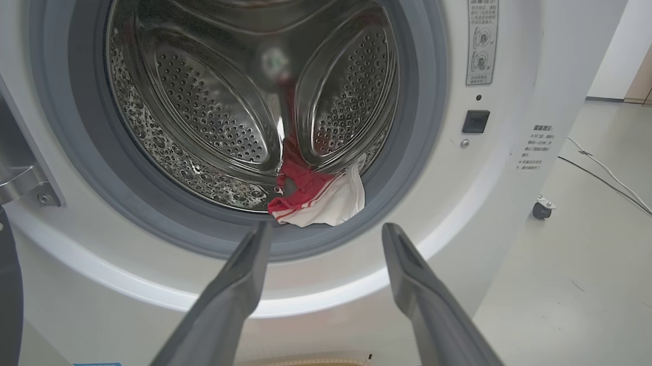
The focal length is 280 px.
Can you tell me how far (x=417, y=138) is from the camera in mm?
269

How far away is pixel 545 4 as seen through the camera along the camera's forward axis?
8.00 inches

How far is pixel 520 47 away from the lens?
0.729 ft

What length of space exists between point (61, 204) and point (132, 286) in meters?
0.114

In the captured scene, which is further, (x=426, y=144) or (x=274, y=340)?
(x=274, y=340)

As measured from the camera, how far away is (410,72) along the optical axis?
239mm

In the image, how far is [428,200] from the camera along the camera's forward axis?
0.300m

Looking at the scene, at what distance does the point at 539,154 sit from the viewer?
0.895ft

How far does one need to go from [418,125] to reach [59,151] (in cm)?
32.2

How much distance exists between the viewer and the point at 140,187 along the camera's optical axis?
27.9cm

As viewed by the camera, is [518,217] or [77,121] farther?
[518,217]

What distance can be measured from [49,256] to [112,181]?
0.122 m

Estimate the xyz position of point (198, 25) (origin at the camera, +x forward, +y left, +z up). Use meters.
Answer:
(0.275, 0.123, 0.152)

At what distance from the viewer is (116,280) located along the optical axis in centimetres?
30.1

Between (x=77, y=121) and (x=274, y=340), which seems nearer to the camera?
(x=77, y=121)

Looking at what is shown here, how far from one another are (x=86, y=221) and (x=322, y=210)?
0.243 meters

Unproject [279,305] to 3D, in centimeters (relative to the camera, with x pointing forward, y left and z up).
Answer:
(36.3, 6.2, -16.5)

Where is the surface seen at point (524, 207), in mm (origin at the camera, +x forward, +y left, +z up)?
(300, -221, -27)

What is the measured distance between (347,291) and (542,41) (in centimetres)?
32.6

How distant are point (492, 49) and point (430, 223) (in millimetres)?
180

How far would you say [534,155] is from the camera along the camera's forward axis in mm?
274
